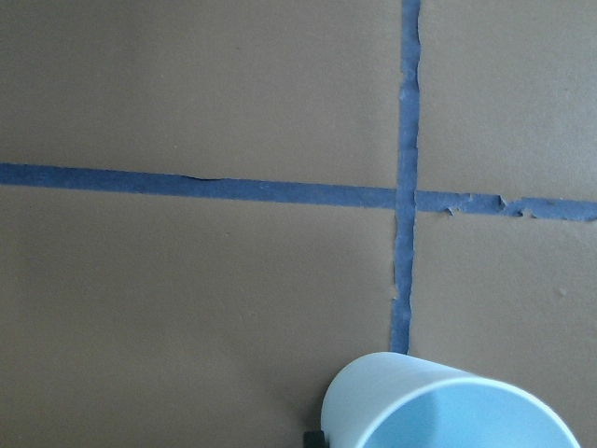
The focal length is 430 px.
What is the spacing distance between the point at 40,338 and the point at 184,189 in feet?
0.315

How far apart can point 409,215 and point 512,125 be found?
0.233 feet

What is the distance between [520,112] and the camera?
0.222 metres

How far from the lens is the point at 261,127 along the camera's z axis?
21.2cm

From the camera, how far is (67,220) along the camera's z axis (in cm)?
20.4

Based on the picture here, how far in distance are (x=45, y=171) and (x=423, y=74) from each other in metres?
0.190

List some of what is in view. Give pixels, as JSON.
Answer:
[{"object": "cup", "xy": [448, 411]}]

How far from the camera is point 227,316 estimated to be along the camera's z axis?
20.8 cm

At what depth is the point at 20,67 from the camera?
8.06 inches

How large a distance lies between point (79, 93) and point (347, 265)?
15.3 cm

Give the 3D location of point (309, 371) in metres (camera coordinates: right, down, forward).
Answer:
(0.005, 0.071, 0.210)

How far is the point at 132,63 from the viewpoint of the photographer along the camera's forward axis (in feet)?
0.684

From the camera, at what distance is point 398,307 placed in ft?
0.707

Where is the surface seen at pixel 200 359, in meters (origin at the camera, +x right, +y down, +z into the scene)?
(-0.047, 0.064, 0.207)

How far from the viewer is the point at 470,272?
21.8 centimetres
